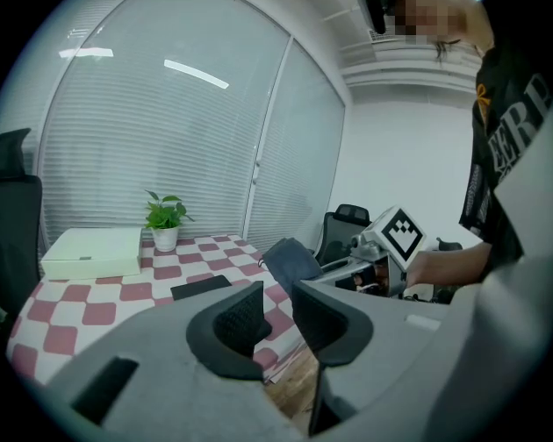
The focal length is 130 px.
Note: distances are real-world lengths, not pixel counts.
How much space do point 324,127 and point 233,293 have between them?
5.000ft

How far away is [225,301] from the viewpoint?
73mm

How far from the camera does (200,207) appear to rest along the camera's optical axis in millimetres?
608

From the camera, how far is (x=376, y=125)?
1192 millimetres

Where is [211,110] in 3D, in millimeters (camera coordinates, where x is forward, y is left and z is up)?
(487, 317, 536)

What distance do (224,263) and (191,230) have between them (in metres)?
0.302

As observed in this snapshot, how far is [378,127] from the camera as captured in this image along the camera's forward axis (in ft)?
3.857

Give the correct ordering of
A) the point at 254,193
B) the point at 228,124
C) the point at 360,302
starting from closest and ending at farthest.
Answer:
the point at 360,302 < the point at 228,124 < the point at 254,193

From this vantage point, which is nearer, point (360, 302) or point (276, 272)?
point (360, 302)

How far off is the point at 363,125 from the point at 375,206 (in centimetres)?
106.0

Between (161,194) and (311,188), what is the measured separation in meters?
1.138

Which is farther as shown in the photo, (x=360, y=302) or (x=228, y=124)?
(x=228, y=124)

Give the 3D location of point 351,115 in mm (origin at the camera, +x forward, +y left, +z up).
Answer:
(1363, -1020, 1442)

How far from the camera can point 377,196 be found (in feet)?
4.065

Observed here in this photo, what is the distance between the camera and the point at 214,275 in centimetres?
37.4

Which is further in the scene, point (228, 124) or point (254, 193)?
point (254, 193)

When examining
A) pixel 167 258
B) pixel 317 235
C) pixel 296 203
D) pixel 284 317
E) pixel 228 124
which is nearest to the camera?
pixel 284 317

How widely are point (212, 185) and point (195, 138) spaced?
0.798 ft

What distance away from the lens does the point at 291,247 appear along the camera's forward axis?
0.185 m

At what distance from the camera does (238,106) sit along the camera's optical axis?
56.5 centimetres

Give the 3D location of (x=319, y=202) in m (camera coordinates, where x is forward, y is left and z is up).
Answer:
(1.396, -0.475, 0.206)

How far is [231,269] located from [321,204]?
4.145ft

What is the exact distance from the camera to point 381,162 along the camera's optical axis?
1.192 m
